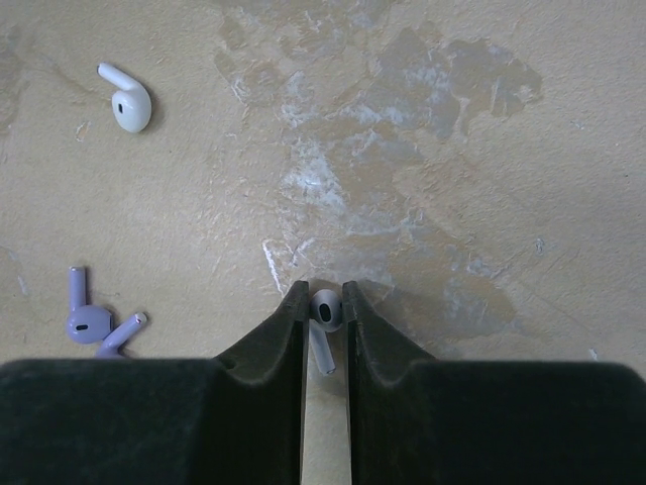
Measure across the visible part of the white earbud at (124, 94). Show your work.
Actual size ≈ 1.3 cm
Edge pixels: (112, 100), (144, 87)
Apparent size = √((144 - 112)² + (100 - 87)²) = 35 px
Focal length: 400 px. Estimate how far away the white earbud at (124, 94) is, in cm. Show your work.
Depth = focal length × actual size / apparent size = 400 × 1.3 / 35 = 14.9 cm
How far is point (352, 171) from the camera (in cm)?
15.3
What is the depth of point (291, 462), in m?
0.078
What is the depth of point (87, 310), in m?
0.159
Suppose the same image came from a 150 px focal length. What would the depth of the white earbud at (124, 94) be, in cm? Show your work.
Depth = focal length × actual size / apparent size = 150 × 1.3 / 35 = 5.6 cm
